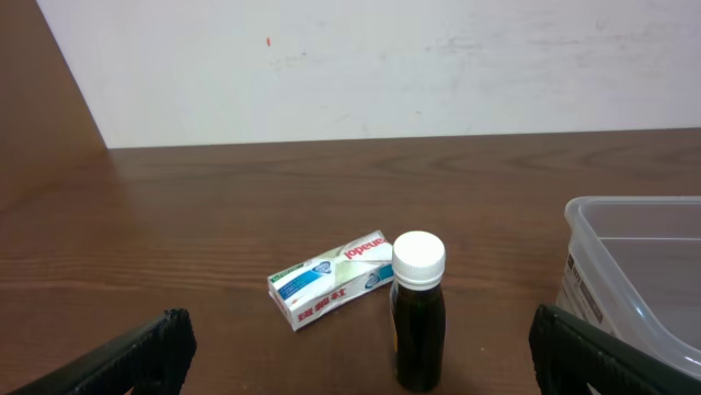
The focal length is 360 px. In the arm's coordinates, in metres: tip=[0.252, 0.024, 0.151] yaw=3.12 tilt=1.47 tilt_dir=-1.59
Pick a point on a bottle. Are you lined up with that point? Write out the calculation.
Bottle: at (417, 307)
Going straight down, the gripper lands: below the picture
Offset right in the picture ≈ 0.033 m
Offset up in the picture ≈ 0.077 m
Picture right, in the arm's axes = (cos(yaw), sin(yaw)) = (cos(3.12), sin(3.12)) = (-1.000, 0.022)
Picture up, in the arm's axes = (-sin(yaw), cos(yaw)) = (-0.022, -1.000)
Move = offset right × picture right + offset up × picture up = 0.033 × (-1.000, 0.022) + 0.077 × (-0.022, -1.000) = (-0.035, -0.076) m
Goal = tip + move = (0.252, 0.024) + (-0.035, -0.076) = (0.217, -0.052) m
Length of the move = √((-0.035)² + (-0.076)²) = 0.084 m
Lined up (within 0.02 m)? 0.084 ≥ 0.02, so no
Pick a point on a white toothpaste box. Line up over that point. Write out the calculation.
White toothpaste box: at (322, 283)
Going straight down, the gripper lands: below the picture
Offset right in the picture ≈ -0.031 m
Offset up in the picture ≈ 0.148 m
Picture right, in the arm's axes = (cos(yaw), sin(yaw)) = (cos(3.12), sin(3.12)) = (-1.000, 0.022)
Picture up, in the arm's axes = (-sin(yaw), cos(yaw)) = (-0.022, -1.000)
Move = offset right × picture right + offset up × picture up = -0.031 × (-1.000, 0.022) + 0.148 × (-0.022, -1.000) = (0.028, -0.149) m
Goal = tip + move = (0.252, 0.024) + (0.028, -0.149) = (0.280, -0.125) m
Length of the move = √(0.028² + (-0.149)²) = 0.152 m
Lined up before moving (within 0.02 m)? 0.152 ≥ 0.02, so no
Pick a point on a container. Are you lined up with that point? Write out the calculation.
Container: at (631, 228)
Going straight down, the gripper lands: below the picture
Offset right in the picture ≈ 0.195 m
Offset up in the picture ≈ 0.139 m
Picture right, in the arm's axes = (cos(yaw), sin(yaw)) = (cos(3.12), sin(3.12)) = (-1.000, 0.022)
Picture up, in the arm's axes = (-sin(yaw), cos(yaw)) = (-0.022, -1.000)
Move = offset right × picture right + offset up × picture up = 0.195 × (-1.000, 0.022) + 0.139 × (-0.022, -1.000) = (-0.198, -0.135) m
Goal = tip + move = (0.252, 0.024) + (-0.198, -0.135) = (0.054, -0.111) m
Length of the move = √((-0.198)² + (-0.135)²) = 0.240 m
Lined up (within 0.02 m)? 0.240 ≥ 0.02, so no
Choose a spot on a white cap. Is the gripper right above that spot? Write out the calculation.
White cap: at (420, 250)
Going straight down, the gripper lands: below the picture
Offset right in the picture ≈ 0.035 m
Offset up in the picture ≈ 0.090 m
Picture right, in the arm's axes = (cos(yaw), sin(yaw)) = (cos(3.12), sin(3.12)) = (-1.000, 0.022)
Picture up, in the arm's axes = (-sin(yaw), cos(yaw)) = (-0.022, -1.000)
Move = offset right × picture right + offset up × picture up = 0.035 × (-1.000, 0.022) + 0.090 × (-0.022, -1.000) = (-0.037, -0.089) m
Goal = tip + move = (0.252, 0.024) + (-0.037, -0.089) = (0.215, -0.065) m
Length of the move = √((-0.037)² + (-0.089)²) = 0.096 m
Lined up (within 0.02 m)? 0.096 ≥ 0.02, so no
